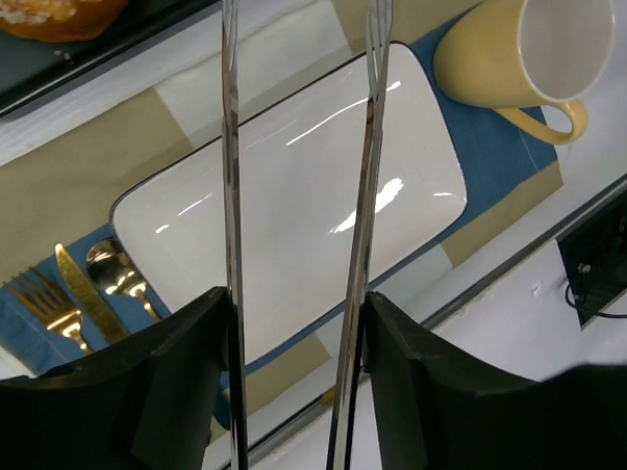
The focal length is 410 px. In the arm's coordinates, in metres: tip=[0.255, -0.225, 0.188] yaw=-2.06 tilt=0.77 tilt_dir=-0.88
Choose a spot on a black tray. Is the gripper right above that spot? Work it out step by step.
Black tray: at (23, 73)
Spot straight below the gripper: (228, 238)
Gap right in the image ≈ -0.121 m
Gap up in the image ≈ 0.106 m
Image right, in the arm's axes = (cos(yaw), sin(yaw)) = (cos(-2.06), sin(-2.06)) = (-0.470, -0.883)
Image up, in the arm's axes = (-sin(yaw), cos(yaw)) = (0.883, -0.470)
Move = gap right * image right + gap up * image up = -0.121 * (-0.470, -0.883) + 0.106 * (0.883, -0.470) = (0.150, 0.057) m
Target = tip + move = (0.255, -0.225) + (0.150, 0.057) = (0.405, -0.168) m
Length of the move = sqrt(0.150^2 + 0.057^2) = 0.160 m
Lined up (within 0.02 m)? 0.160 >= 0.02, so no
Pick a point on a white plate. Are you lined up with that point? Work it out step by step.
White plate: at (301, 146)
Spot straight below the gripper: (228, 238)
Gap right in the image ≈ 0.053 m
Gap up in the image ≈ 0.066 m
Image right, in the arm's axes = (cos(yaw), sin(yaw)) = (cos(-2.06), sin(-2.06)) = (-0.470, -0.883)
Image up, in the arm's axes = (-sin(yaw), cos(yaw)) = (0.883, -0.470)
Move = gap right * image right + gap up * image up = 0.053 * (-0.470, -0.883) + 0.066 * (0.883, -0.470) = (0.033, -0.078) m
Target = tip + move = (0.255, -0.225) + (0.033, -0.078) = (0.288, -0.303) m
Length of the move = sqrt(0.033^2 + (-0.078)^2) = 0.085 m
Lined up (within 0.02 m)? 0.085 >= 0.02, so no
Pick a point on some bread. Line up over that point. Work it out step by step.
Bread: at (57, 21)
Spot straight below the gripper: (228, 238)
Gap right in the image ≈ -0.088 m
Gap up in the image ≈ 0.119 m
Image right, in the arm's axes = (cos(yaw), sin(yaw)) = (cos(-2.06), sin(-2.06)) = (-0.470, -0.883)
Image up, in the arm's axes = (-sin(yaw), cos(yaw)) = (0.883, -0.470)
Move = gap right * image right + gap up * image up = -0.088 * (-0.470, -0.883) + 0.119 * (0.883, -0.470) = (0.146, 0.022) m
Target = tip + move = (0.255, -0.225) + (0.146, 0.022) = (0.401, -0.203) m
Length of the move = sqrt(0.146^2 + 0.022^2) = 0.148 m
Lined up before moving (within 0.02 m)? 0.148 >= 0.02, so no
